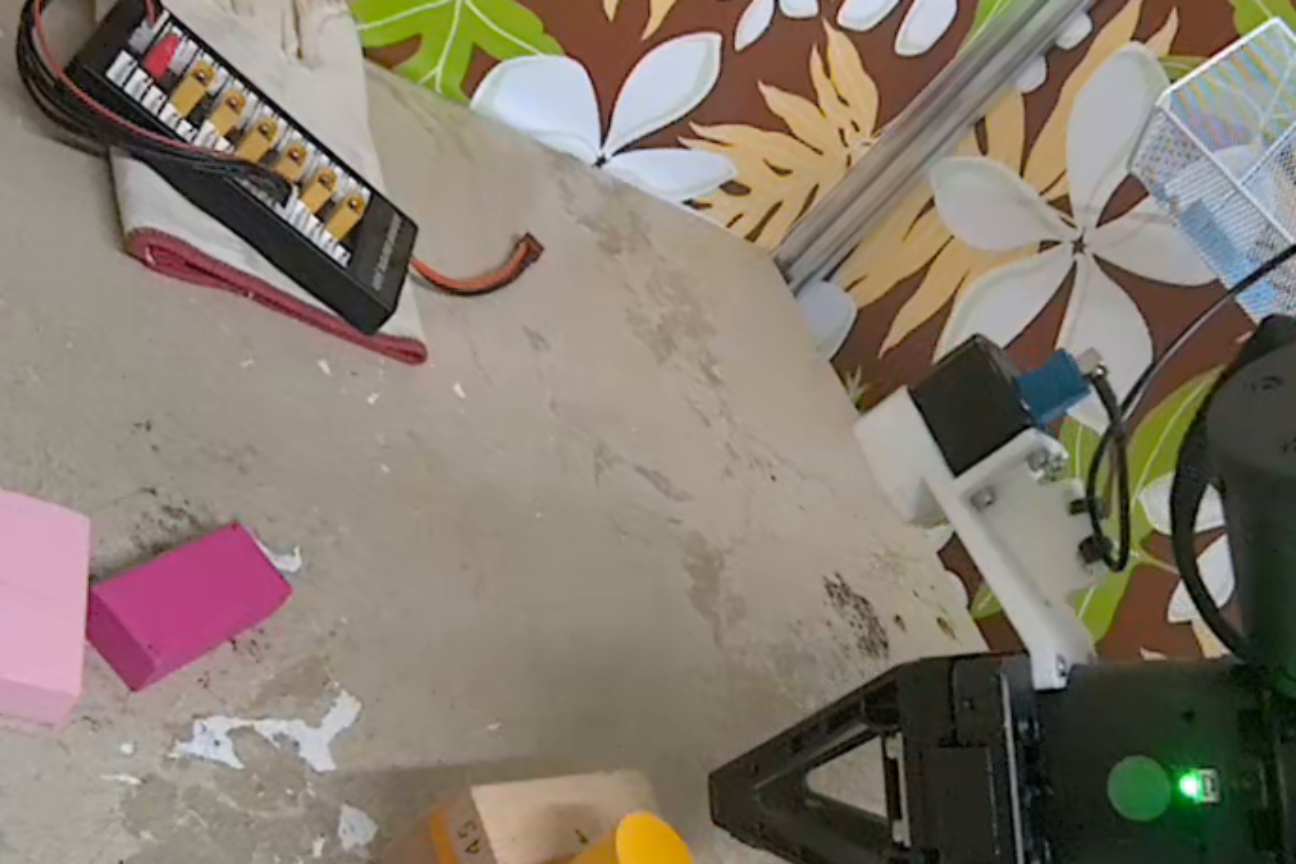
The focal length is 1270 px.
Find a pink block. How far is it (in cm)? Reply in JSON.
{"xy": [19, 576], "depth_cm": 34.4}
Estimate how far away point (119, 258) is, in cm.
46.0
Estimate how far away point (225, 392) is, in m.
0.461
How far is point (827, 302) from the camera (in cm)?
105.7
